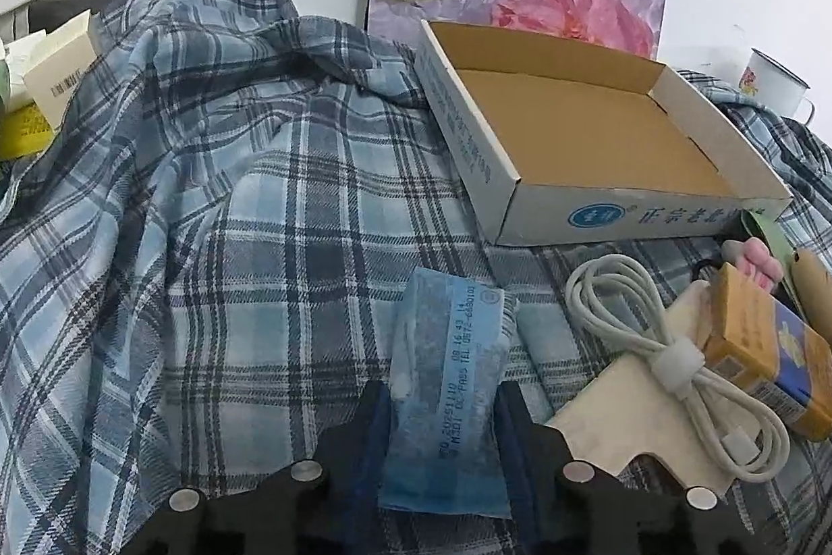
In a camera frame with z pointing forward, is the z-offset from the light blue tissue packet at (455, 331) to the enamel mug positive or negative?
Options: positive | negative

positive

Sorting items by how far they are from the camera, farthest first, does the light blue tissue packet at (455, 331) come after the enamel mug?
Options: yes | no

yes

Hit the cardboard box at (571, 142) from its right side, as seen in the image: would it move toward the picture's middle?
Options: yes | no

yes

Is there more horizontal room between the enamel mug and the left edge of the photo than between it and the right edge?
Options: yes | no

yes

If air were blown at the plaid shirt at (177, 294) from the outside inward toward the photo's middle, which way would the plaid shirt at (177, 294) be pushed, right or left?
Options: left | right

right

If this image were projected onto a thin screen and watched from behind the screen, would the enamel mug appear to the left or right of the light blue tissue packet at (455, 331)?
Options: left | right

left

